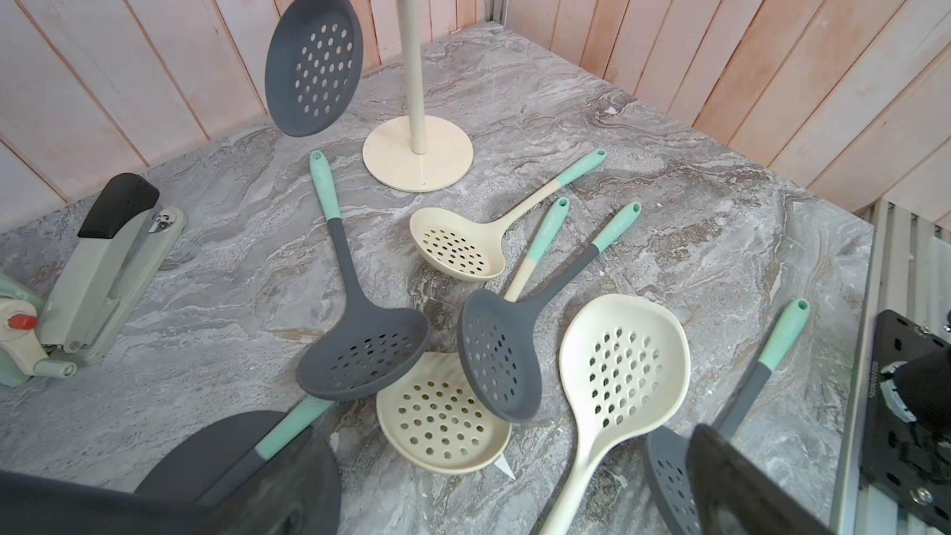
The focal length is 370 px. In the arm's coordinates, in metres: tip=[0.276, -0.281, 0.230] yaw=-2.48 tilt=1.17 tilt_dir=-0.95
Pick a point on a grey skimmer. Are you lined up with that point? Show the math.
Grey skimmer: pixel (314, 67)
Spot straight below the gripper: (478, 520)
Offset right in the picture ≈ -0.135 m
Offset up in the picture ≈ 0.233 m
Picture right, in the arm's axes = (cos(yaw), sin(yaw)) = (cos(-2.48), sin(-2.48)) = (-0.789, -0.614)
Picture up, in the arm's axes = (-sin(yaw), cos(yaw)) = (0.614, -0.789)
Move = offset right × picture right + offset up × picture up = -0.135 × (-0.789, -0.614) + 0.233 × (0.614, -0.789) = (0.250, -0.101) m
Goal = tip + move = (0.276, -0.281) + (0.250, -0.101) = (0.526, -0.382) m
Length of the move = √(0.250² + (-0.101)²) = 0.270 m
Lined up (within 0.02 m)? 0.270 ≥ 0.02, so no
